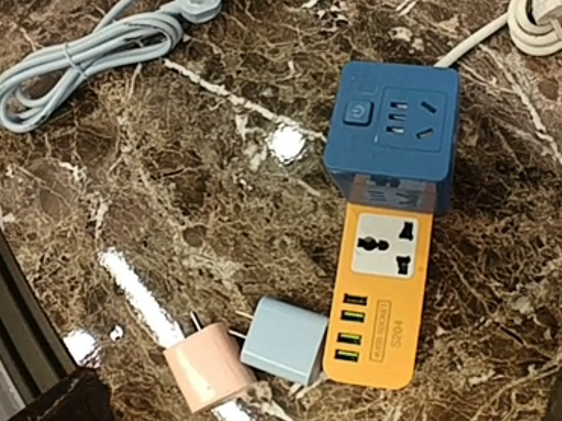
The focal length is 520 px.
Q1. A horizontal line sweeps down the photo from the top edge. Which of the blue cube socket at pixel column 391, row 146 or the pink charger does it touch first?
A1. the blue cube socket

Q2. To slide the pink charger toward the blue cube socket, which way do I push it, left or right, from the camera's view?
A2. right

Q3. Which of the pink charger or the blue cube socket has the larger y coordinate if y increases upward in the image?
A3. the blue cube socket

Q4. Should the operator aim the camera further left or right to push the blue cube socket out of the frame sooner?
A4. left

